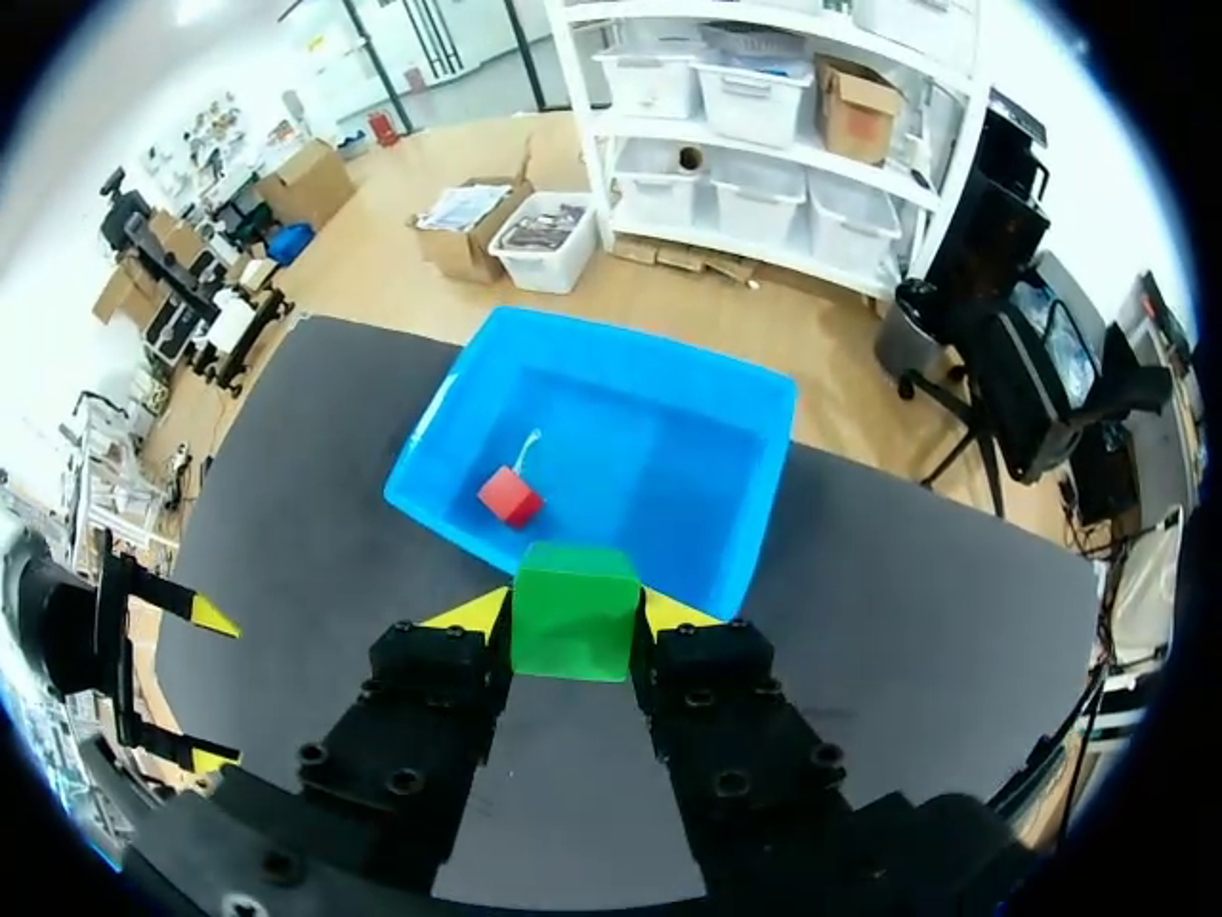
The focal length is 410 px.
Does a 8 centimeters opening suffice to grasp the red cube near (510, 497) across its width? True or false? True.
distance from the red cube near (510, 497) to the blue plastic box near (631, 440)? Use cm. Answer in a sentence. They're about 9.8 centimeters apart.
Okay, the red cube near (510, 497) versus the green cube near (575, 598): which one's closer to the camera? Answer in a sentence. The green cube is closer to the camera.
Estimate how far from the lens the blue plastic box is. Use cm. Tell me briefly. Roughly 30.0 centimeters.
